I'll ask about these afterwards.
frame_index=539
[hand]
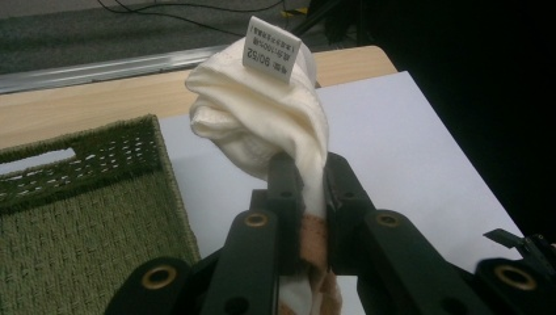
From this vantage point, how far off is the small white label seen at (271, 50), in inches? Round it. Approximately 4 inches.
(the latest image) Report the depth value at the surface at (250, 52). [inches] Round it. Approximately 4 inches.
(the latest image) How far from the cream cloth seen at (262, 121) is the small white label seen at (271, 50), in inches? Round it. Approximately 1 inch.
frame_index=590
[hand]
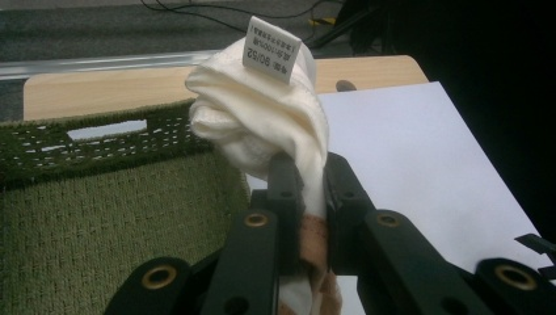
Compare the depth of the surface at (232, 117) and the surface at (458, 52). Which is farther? The surface at (458, 52).
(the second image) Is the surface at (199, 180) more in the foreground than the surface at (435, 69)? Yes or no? Yes.
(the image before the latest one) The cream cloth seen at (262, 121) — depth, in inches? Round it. Approximately 4 inches.
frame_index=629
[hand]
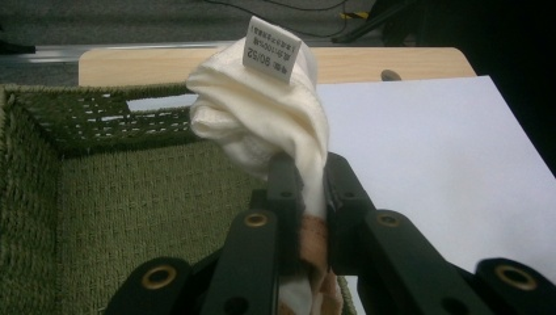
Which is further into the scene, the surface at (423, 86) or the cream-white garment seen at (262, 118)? The surface at (423, 86).
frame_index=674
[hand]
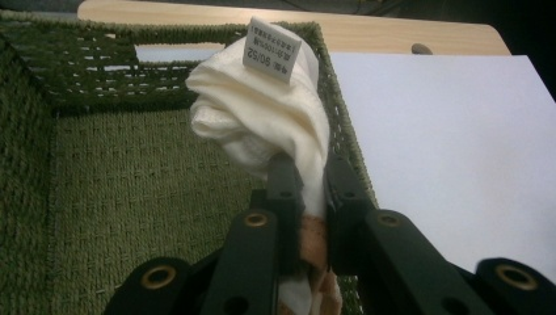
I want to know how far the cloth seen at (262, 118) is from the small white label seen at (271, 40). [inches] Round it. Approximately 1 inch.
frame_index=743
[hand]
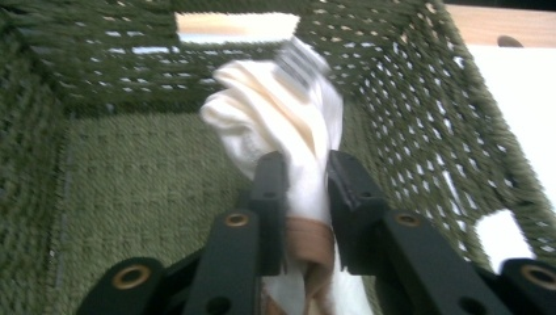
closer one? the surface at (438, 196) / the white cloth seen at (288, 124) The white cloth seen at (288, 124).
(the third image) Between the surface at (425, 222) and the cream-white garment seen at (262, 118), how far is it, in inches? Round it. Approximately 17 inches.
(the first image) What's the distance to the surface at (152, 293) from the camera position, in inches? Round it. Approximately 2 inches.
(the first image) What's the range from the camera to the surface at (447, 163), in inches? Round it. Approximately 22 inches.
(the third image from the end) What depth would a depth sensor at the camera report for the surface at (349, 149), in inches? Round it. Approximately 18 inches.
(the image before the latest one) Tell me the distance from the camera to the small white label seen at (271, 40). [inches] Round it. Approximately 4 inches.
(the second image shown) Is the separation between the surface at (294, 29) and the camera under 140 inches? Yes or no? Yes.
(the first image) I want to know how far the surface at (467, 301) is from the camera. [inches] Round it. Approximately 2 inches.
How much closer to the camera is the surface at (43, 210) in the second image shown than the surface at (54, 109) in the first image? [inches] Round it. 3 inches.
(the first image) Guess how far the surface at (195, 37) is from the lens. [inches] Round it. Approximately 56 inches.
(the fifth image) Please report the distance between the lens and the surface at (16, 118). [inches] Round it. Approximately 6 inches.
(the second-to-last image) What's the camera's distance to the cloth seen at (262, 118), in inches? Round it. Approximately 4 inches.
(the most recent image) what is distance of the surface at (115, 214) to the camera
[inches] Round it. Approximately 8 inches.
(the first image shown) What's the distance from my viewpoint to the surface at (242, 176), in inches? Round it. Approximately 17 inches.
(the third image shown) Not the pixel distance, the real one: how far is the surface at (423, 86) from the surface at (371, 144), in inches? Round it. Approximately 8 inches.
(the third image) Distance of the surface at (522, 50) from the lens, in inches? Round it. Approximately 40 inches.
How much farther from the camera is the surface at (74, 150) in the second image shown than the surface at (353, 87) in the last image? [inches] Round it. 2 inches.
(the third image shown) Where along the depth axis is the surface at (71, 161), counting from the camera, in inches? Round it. Approximately 13 inches.
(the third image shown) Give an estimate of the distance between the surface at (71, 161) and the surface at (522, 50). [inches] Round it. Approximately 54 inches.
